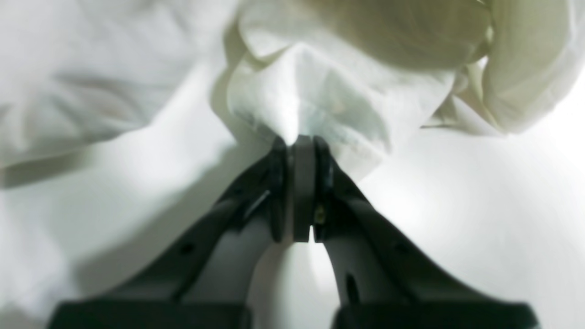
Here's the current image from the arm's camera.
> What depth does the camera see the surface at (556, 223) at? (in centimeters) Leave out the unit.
14.7
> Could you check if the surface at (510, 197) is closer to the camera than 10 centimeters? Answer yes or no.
no
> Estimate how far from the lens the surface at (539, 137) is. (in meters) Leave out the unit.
0.165
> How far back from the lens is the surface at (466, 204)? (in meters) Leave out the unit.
0.140
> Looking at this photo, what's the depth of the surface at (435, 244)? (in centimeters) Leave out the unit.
12.9
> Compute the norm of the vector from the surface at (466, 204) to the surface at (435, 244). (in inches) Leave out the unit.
1.3
